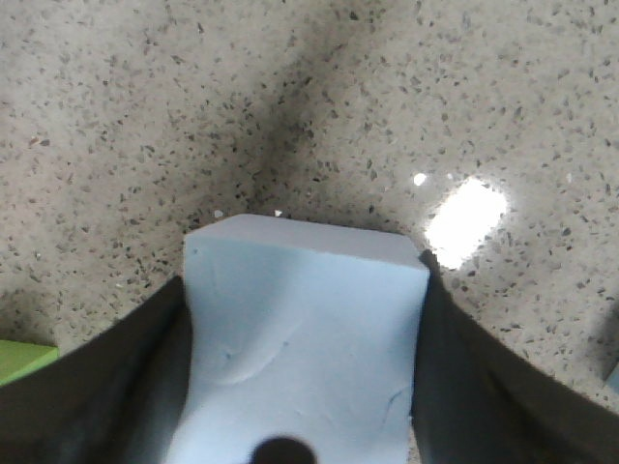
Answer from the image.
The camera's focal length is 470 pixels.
| nearer to lens (the spot at 448,425 / the spot at 4,370) | The spot at 448,425. |
| depth of the spot at 528,82 | 159 mm. |
| the spot at 204,72 camera distance | 169 mm. |
